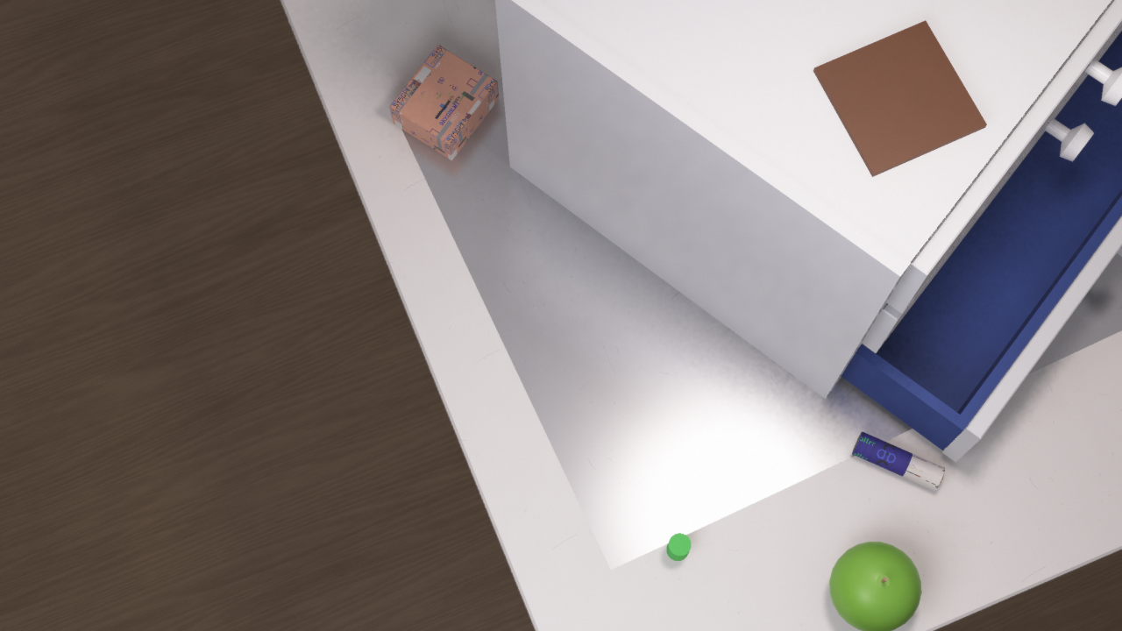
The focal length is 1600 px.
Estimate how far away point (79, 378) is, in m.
1.987
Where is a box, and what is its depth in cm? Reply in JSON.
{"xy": [444, 102], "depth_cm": 122.3}
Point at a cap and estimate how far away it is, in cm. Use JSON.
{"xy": [678, 547], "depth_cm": 112.7}
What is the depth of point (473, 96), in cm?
122.4
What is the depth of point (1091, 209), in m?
1.214
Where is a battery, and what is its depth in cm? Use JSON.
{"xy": [898, 461], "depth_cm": 115.2}
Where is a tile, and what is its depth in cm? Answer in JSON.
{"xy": [899, 98], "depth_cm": 94.6}
